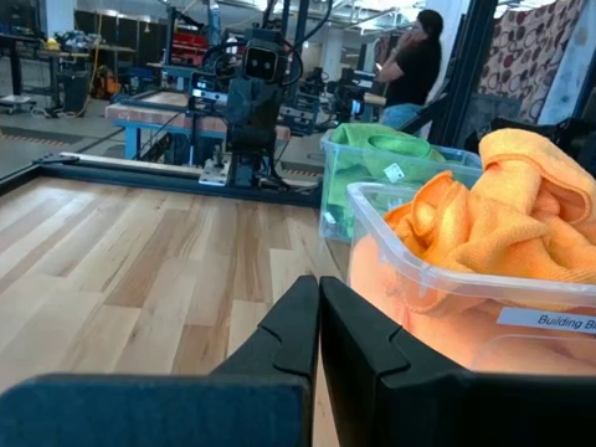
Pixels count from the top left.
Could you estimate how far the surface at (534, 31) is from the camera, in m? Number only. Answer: 2.73
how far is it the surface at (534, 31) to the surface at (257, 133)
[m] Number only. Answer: 2.84
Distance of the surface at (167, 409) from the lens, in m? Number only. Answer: 0.03
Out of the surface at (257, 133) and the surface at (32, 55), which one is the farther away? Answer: surface at (32, 55)
